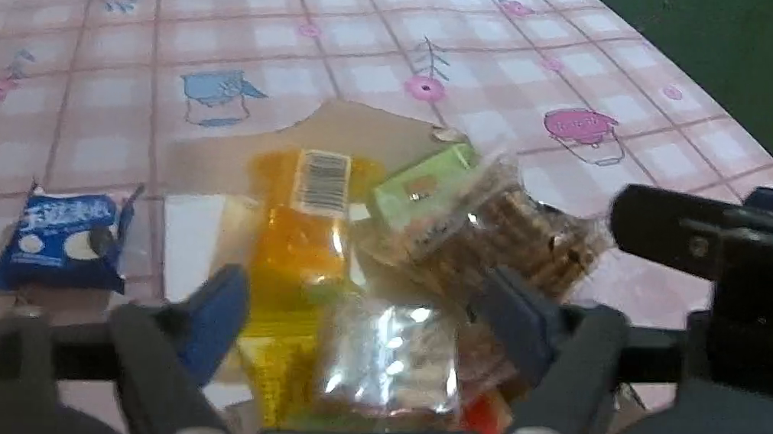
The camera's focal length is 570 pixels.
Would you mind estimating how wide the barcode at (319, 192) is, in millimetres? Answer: 24 mm.
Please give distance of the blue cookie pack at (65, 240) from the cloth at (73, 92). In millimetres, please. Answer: 165 mm.
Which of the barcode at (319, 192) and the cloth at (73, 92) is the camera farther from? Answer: The cloth.
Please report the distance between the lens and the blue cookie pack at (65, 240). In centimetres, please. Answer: 23.4 cm.
